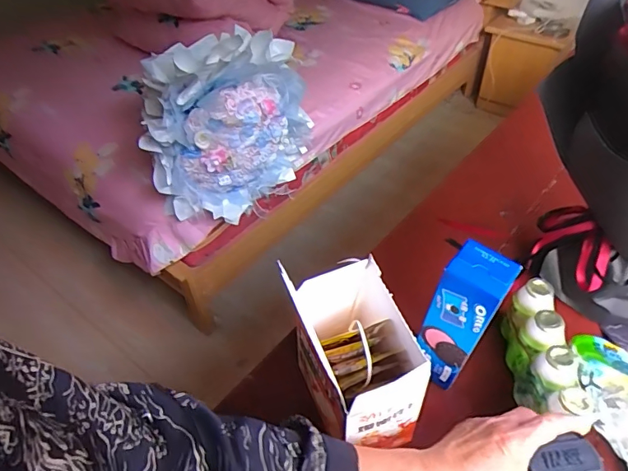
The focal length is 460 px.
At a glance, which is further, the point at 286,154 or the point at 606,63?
the point at 286,154

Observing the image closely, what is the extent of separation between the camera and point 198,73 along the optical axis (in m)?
1.145

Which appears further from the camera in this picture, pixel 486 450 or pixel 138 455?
pixel 486 450

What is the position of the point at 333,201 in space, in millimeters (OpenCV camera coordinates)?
(85, -149, 2015)

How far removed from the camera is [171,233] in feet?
4.319

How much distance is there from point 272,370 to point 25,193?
2.156 m

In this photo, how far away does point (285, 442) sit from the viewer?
36.7 cm

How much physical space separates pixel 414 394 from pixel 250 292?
1.419m

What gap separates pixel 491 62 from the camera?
98.24 inches

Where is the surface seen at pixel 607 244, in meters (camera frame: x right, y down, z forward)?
(0.340, 0.011, 0.536)

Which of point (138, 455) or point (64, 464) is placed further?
point (138, 455)

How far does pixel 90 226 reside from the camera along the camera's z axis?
1.713m

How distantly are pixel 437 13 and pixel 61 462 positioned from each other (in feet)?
8.458

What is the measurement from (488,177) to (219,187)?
2.469 feet

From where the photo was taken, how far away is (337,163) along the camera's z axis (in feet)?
5.970

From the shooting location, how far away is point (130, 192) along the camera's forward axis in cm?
138.2

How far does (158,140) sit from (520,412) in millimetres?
965

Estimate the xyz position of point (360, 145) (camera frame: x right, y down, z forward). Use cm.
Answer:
(18.9, -37.1, 190.5)

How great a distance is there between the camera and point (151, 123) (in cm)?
112.9

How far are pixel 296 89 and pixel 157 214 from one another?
1.720ft

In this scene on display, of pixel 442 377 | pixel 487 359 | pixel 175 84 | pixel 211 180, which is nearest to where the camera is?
pixel 442 377

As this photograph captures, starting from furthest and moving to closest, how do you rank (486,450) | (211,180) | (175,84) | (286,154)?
1. (286,154)
2. (211,180)
3. (175,84)
4. (486,450)

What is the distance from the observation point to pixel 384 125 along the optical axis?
6.686ft
